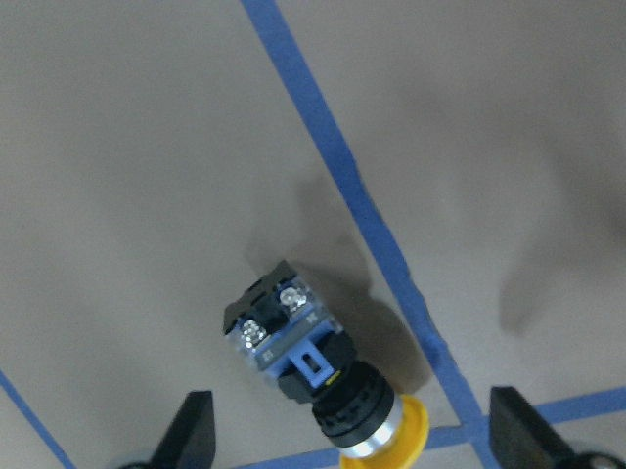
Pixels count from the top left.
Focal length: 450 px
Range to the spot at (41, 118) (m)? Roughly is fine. 0.17m.
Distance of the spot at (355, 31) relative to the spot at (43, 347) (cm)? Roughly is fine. 21cm.
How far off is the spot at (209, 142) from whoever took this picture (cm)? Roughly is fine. 16cm.
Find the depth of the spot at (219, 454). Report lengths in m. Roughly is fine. 0.22m.
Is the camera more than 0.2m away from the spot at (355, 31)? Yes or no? No.
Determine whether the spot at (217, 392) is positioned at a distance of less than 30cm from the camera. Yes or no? Yes.
